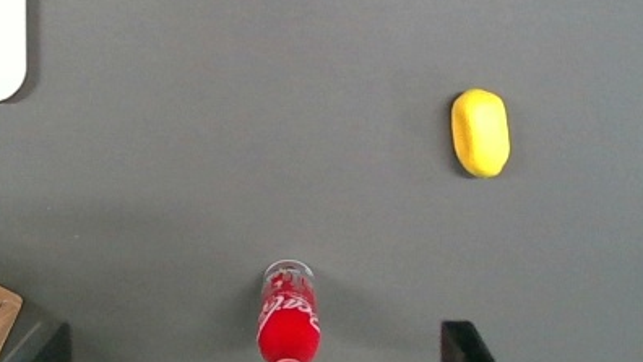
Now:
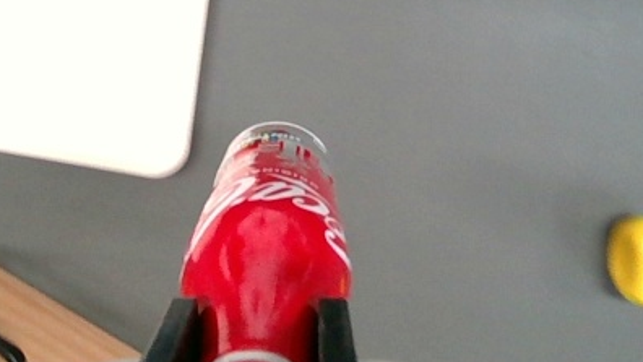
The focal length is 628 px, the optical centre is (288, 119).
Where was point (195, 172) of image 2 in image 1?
[39, 91]
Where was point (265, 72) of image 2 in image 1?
out of view
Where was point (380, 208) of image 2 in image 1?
[224, 111]
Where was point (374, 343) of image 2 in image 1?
[239, 250]
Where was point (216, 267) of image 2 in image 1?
moved
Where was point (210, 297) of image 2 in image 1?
moved
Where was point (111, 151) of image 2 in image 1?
out of view
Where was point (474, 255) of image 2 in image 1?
[323, 149]
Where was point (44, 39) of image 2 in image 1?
out of view
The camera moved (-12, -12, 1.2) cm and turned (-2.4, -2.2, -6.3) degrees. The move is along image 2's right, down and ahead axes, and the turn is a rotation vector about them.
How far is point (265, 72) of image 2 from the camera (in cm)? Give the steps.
Same point in image 1: out of view, so can't triangulate
Estimated depth ≈ 56.0 cm
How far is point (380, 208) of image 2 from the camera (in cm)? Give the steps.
Same point in image 1: (224, 111)
Lens distortion: small
Without the rotation = (224, 111) rotated by (2.4, 2.2, 6.3) degrees = (251, 79)
Shift in x = 251 - 380 = -129 px
Pixels from centre = 251 - 288 = -37 px
Depth = (focal length * move right - pixels from centre * move ahead) / shift = (628 * (-12) - (-37) * 1.2) / (-129) = (-7536 - (-44.4)) / (-129) = -7491.6 / (-129) = 58.1 cm
